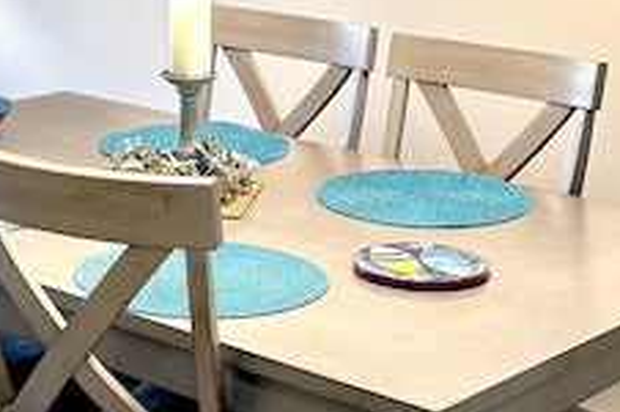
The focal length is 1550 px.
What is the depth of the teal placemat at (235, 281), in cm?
215.3
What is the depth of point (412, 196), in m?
2.602
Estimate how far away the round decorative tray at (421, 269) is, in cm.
222.5
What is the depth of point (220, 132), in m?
2.908
